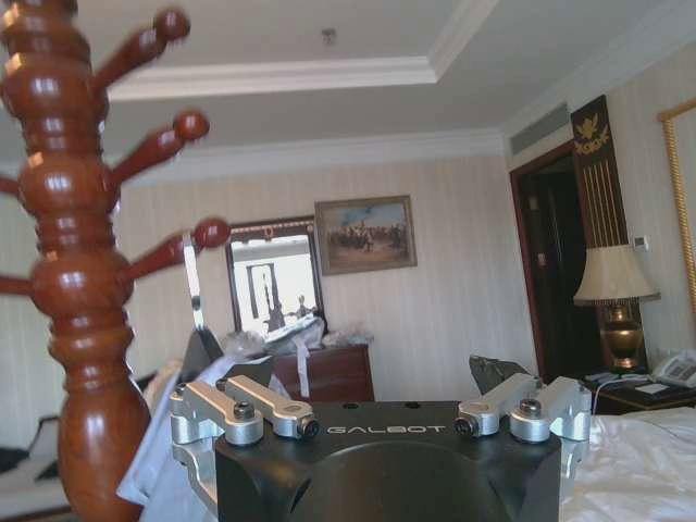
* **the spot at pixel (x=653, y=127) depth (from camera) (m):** 2.38
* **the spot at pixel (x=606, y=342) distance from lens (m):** 2.53
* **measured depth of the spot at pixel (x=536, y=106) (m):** 3.32
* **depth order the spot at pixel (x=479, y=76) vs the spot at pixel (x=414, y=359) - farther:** spot at pixel (x=414, y=359)
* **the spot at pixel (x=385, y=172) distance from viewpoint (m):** 3.69
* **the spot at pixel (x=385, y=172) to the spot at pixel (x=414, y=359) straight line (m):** 1.61
